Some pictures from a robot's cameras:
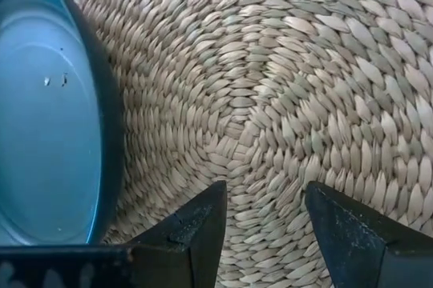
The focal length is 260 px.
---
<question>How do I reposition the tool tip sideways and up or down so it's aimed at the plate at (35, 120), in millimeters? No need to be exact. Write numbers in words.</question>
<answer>left: one hundred fifty-nine millimetres / up: eleven millimetres</answer>
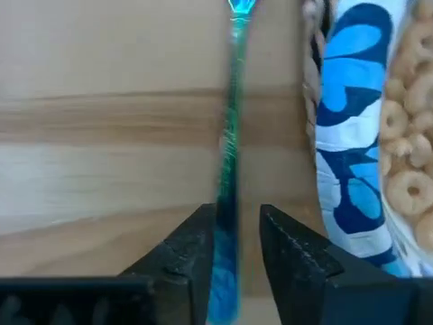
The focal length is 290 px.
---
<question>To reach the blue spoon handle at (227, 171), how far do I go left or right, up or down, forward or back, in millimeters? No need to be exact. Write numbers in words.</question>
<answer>left: four millimetres / up: thirteen millimetres / forward: twelve millimetres</answer>
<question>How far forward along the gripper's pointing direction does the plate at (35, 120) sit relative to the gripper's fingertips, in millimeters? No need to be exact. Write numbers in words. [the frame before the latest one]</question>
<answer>eighty millimetres</answer>
